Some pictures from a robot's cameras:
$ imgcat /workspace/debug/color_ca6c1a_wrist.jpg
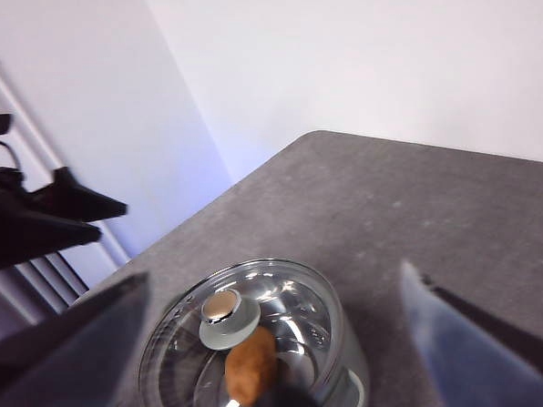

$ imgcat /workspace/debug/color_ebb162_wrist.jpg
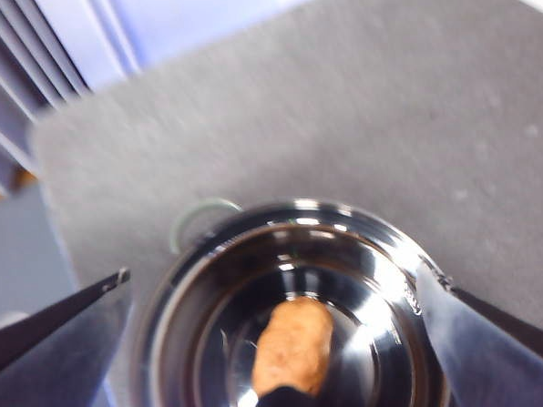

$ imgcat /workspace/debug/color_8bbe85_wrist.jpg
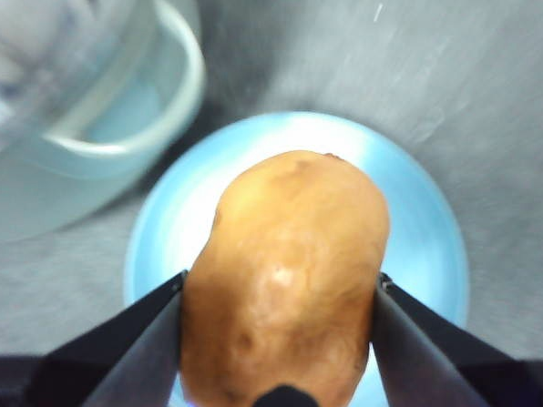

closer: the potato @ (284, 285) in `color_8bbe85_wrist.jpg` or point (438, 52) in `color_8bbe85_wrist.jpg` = The potato @ (284, 285) in `color_8bbe85_wrist.jpg`.
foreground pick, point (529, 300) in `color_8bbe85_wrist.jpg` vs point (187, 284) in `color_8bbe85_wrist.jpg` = Point (187, 284) in `color_8bbe85_wrist.jpg`.
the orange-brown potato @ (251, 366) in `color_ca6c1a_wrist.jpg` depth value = 46.3 centimetres.
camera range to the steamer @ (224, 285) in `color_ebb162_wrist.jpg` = 37.0 centimetres.
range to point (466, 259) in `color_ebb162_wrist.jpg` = 44.3 centimetres.
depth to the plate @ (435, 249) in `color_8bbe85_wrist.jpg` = 26.1 centimetres.
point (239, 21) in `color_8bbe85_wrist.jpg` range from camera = 29.3 centimetres.
